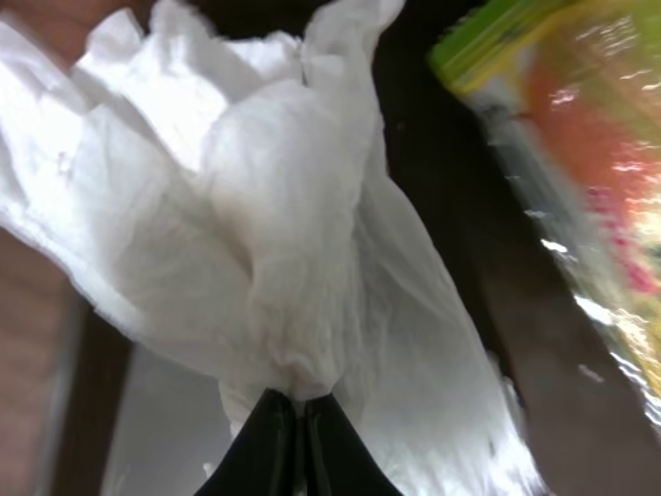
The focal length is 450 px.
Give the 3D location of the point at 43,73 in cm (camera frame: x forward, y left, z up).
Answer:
(11.5, 7.8, 4.8)

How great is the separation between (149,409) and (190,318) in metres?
0.035

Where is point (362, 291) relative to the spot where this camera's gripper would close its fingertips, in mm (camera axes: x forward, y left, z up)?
(32, -18, 22)

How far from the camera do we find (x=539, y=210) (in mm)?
129

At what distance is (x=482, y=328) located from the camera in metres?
0.133

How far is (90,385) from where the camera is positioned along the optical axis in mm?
126

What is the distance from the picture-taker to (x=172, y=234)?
0.115 metres

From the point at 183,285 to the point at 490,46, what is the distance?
0.099 metres

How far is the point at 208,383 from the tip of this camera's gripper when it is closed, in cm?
4.3

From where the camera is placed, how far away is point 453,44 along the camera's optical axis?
0.116m

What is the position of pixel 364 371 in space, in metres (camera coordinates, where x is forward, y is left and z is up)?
(0.126, -0.009, -0.034)

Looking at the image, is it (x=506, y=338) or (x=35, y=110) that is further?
(x=506, y=338)

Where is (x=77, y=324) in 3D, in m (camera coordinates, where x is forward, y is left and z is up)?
(0.124, 0.074, -0.022)

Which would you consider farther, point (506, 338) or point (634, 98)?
point (506, 338)

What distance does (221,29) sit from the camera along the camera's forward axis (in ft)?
0.394

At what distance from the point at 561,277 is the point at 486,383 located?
37 mm

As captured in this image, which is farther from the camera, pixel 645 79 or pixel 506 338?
pixel 506 338

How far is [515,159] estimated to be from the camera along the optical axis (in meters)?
0.125

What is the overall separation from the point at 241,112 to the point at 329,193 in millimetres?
31

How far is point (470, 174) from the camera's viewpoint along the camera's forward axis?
0.128 meters

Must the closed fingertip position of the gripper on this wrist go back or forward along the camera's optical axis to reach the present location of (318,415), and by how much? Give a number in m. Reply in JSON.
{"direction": "back", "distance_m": 0.022}

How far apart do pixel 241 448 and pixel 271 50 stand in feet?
0.320

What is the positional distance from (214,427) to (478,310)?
0.277ft

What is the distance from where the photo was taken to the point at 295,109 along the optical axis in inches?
4.53

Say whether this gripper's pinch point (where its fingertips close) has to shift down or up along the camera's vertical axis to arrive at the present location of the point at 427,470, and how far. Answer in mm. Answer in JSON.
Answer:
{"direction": "down", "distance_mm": 30}
